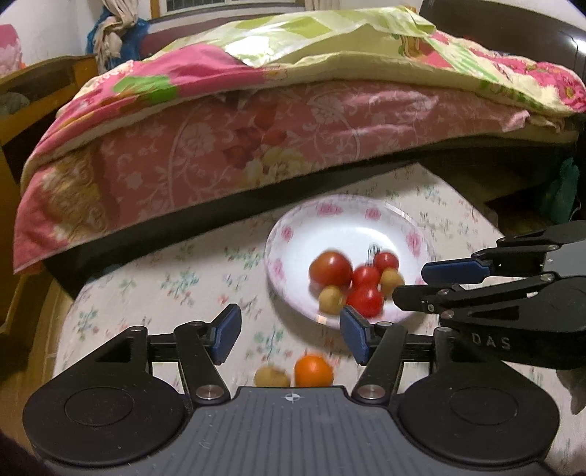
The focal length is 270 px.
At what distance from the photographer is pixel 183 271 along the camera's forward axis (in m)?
0.308

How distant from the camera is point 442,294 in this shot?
0.448 feet

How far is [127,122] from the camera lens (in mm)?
241

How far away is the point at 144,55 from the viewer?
1.697 metres

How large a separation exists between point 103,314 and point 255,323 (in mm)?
183

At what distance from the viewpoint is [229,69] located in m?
0.248

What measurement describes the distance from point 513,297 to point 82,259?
431 mm

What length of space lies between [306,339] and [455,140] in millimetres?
434

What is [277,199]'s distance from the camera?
14.00 inches

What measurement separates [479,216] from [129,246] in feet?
1.678

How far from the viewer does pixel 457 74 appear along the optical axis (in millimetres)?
333

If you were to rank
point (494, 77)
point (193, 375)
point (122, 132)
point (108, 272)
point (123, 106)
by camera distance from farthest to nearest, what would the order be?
point (494, 77) → point (108, 272) → point (122, 132) → point (123, 106) → point (193, 375)

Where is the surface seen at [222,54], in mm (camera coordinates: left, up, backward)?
(82, 229, -256)

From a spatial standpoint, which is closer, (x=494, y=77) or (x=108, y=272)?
(x=108, y=272)

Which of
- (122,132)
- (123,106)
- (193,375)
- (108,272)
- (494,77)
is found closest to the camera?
(193,375)

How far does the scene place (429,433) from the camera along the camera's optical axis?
4.2 cm

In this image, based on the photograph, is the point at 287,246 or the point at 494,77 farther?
the point at 494,77

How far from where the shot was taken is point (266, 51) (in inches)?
10.43

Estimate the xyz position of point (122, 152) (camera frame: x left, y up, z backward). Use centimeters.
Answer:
(19.7, 11.1, -26.1)

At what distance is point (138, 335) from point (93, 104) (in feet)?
0.952

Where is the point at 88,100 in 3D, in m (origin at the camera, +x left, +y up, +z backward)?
(0.261, 0.190, -0.240)

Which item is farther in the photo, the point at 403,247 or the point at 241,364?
the point at 403,247

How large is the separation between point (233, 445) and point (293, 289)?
0.225 metres
